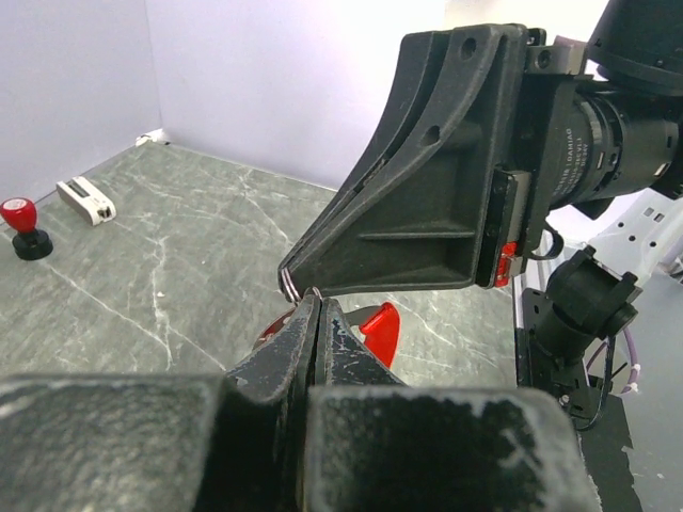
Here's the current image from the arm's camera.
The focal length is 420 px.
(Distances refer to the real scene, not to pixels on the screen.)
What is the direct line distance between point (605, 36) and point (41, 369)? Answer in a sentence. The distance from point (605, 36) to point (41, 369) is 0.537m.
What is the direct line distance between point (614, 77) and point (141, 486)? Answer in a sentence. The distance from point (614, 77) to point (141, 486) is 0.239m.
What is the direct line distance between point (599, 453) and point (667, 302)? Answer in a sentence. The distance from point (599, 453) to point (667, 302) is 0.352m.
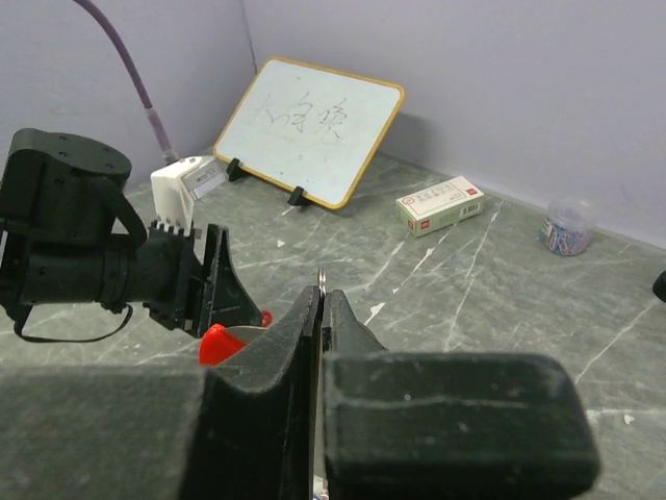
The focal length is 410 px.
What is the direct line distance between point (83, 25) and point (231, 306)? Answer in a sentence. The distance from point (83, 25) to point (231, 306) is 0.507m.
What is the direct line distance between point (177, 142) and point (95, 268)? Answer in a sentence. The distance from point (177, 142) to point (95, 268) is 0.540m.
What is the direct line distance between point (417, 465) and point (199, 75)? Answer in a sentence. The distance from point (417, 465) to point (199, 75) is 0.850m.
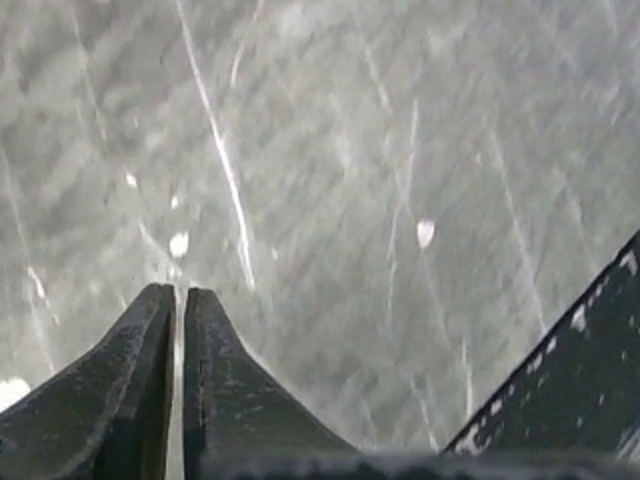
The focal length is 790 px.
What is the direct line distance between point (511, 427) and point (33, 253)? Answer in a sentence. The distance from point (511, 427) to point (33, 253) is 0.211m.
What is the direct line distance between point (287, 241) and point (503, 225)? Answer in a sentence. The distance from point (287, 241) to point (503, 225) is 0.104m.
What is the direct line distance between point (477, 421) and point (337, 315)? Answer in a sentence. The distance from point (477, 421) to point (337, 315) is 0.079m.
